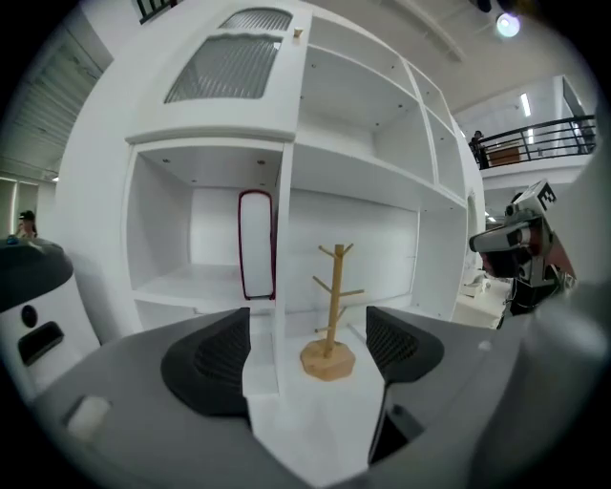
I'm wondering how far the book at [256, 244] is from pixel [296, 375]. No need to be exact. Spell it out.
thirty-seven centimetres

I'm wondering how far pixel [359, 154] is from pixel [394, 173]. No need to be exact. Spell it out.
ten centimetres

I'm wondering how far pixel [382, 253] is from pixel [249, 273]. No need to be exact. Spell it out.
fifty-six centimetres

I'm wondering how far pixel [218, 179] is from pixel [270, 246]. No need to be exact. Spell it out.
twenty-six centimetres

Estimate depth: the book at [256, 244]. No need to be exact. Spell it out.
nineteen centimetres

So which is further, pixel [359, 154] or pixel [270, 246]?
pixel [359, 154]

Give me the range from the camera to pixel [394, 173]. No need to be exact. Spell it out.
twenty-six centimetres

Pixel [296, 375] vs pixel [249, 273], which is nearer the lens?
pixel [249, 273]

